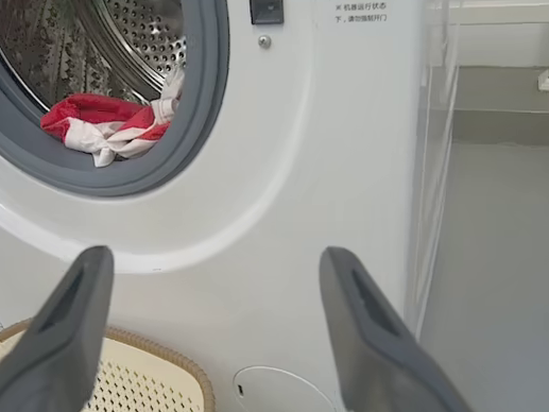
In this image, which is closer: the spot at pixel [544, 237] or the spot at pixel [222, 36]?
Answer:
the spot at pixel [222, 36]
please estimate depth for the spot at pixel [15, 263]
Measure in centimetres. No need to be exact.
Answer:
54 centimetres
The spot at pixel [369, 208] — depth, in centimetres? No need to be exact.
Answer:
35 centimetres
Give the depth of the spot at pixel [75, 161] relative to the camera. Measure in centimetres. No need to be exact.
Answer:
47 centimetres
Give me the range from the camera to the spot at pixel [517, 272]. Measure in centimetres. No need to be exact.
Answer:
73 centimetres
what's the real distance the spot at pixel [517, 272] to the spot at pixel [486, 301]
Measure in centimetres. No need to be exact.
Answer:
7 centimetres
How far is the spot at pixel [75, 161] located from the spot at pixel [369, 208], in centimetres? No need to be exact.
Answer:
28 centimetres
